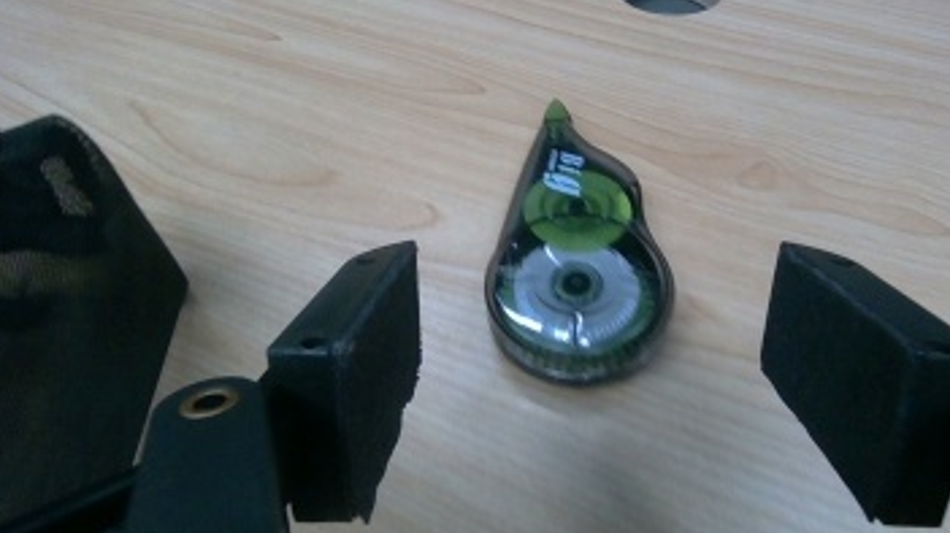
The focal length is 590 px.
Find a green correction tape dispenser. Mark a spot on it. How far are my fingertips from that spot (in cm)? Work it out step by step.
Where the fingertips would meet: at (581, 293), depth ≈ 11.2 cm
Green correction tape dispenser: at (577, 280), depth ≈ 15.3 cm
Forward = object depth − fingertip depth = 15.3 − 11.2 = 4.1 cm
Right of the fingertips ≈ 0.2 cm
Down from the fingertips ≈ -0.1 cm
Straight-line distance = √(forward² + right² + down²) = √(4.1² + 0.2² + (-0.1)²) = 4.1 cm
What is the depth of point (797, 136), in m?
0.20
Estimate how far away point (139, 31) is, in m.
0.26
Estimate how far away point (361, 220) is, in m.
0.19
